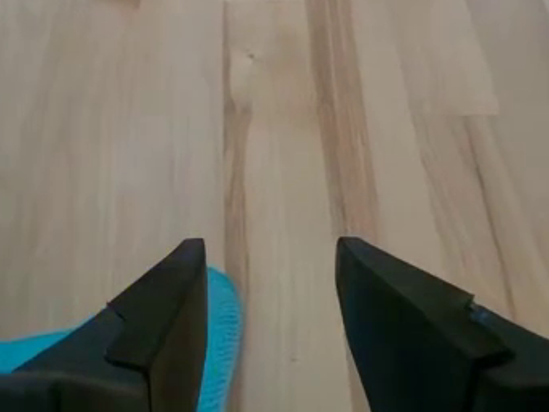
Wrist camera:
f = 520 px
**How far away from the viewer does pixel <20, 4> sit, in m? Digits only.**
0.282

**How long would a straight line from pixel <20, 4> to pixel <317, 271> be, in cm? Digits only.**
22.5

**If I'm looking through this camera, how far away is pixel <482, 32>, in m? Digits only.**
0.310

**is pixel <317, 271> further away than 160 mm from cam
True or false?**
True

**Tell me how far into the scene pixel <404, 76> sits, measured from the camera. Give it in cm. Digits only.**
28.9

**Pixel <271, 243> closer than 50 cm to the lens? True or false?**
True

